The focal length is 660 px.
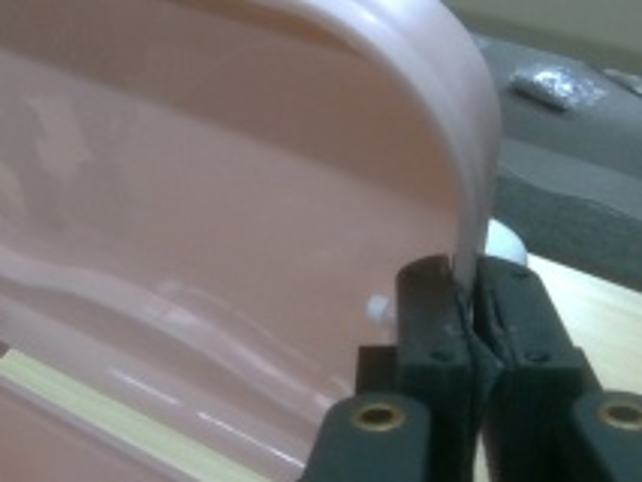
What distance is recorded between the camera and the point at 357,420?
0.229 feet

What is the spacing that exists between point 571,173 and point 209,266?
1.600 metres

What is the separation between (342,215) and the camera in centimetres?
16.7

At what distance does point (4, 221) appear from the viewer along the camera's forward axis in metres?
0.247

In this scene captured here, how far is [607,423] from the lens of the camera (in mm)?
65

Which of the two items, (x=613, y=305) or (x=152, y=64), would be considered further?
(x=613, y=305)

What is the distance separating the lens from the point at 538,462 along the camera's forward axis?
7.4cm

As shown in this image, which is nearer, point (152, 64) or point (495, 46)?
point (152, 64)

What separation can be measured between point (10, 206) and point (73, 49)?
3.13 inches

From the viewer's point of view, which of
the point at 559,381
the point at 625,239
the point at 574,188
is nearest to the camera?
the point at 559,381

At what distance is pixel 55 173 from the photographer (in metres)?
0.221

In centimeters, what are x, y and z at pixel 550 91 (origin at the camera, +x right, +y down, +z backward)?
(68.0, -44.2, -188.5)

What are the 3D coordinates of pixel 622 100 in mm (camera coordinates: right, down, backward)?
(939, -437, -1953)

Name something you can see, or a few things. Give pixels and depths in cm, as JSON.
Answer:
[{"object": "raised lid", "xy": [137, 176], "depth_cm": 20.2}]

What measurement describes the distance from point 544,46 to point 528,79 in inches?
18.24

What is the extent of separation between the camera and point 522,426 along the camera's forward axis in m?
0.074

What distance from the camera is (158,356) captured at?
231mm
